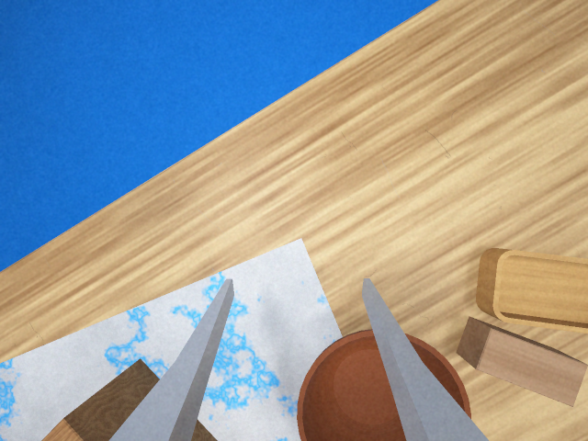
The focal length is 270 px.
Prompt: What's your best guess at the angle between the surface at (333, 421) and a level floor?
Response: 44°

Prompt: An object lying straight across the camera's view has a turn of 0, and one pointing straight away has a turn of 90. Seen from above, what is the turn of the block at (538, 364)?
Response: 20°

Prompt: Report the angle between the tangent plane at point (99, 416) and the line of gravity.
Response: 0°

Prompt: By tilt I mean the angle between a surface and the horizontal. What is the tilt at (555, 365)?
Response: 0°

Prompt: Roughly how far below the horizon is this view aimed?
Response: 87°

